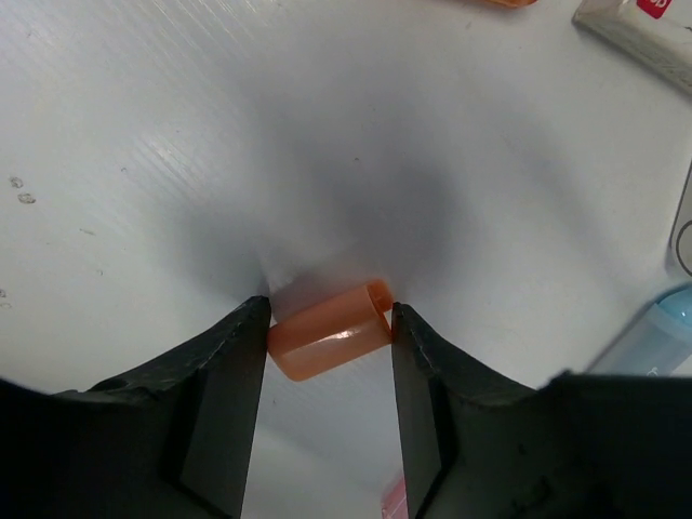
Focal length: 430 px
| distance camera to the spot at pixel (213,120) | 4.7 inches |
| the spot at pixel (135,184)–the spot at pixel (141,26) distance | 1.7 inches |
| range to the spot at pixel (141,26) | 4.3 inches |
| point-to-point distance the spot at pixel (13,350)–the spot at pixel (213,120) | 4.5 inches |
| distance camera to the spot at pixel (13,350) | 6.0 inches |
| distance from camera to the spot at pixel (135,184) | 5.0 inches |
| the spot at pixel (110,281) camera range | 5.6 inches |
